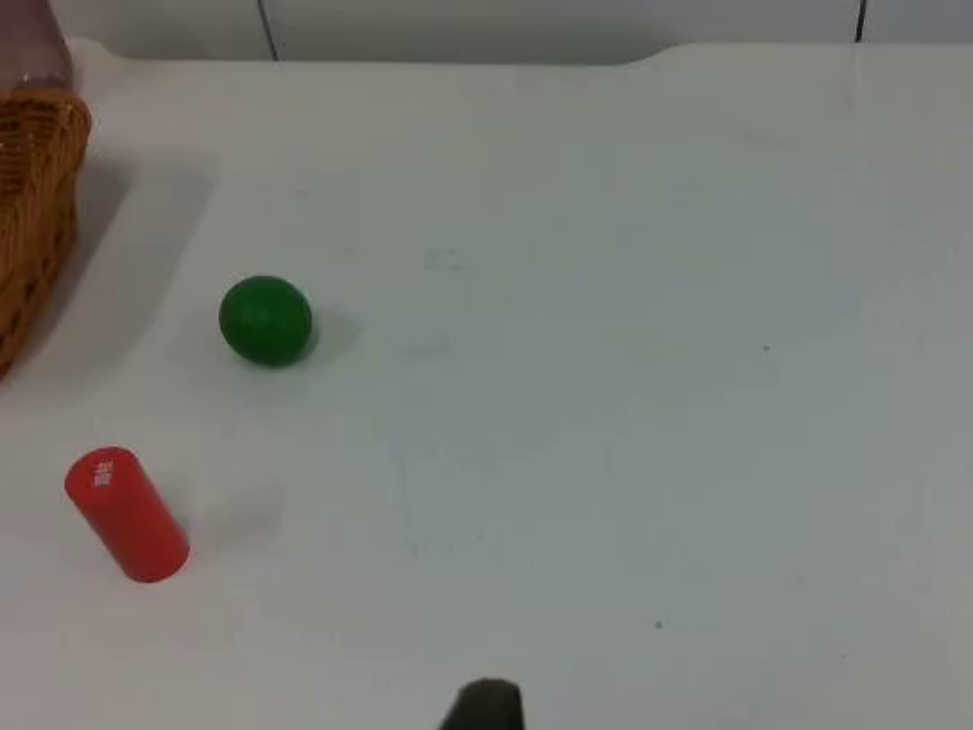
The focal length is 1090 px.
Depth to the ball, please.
Around 53.7cm.

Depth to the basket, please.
Around 56.0cm.

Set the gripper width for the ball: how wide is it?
I'd say 4.4cm.

